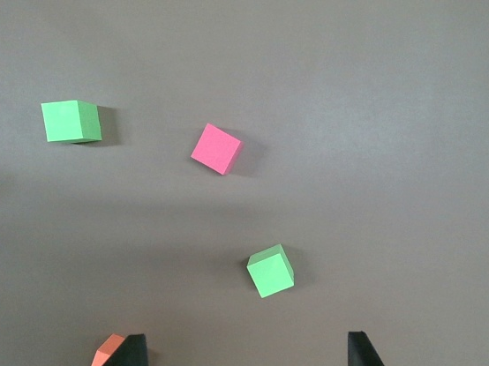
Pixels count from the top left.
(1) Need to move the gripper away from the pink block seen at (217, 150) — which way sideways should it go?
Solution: right
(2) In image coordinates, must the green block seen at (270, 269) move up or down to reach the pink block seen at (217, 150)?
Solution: up
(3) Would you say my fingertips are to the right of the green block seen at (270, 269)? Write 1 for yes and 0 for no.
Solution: 0
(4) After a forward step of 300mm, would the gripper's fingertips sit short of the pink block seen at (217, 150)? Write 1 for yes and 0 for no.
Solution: 1
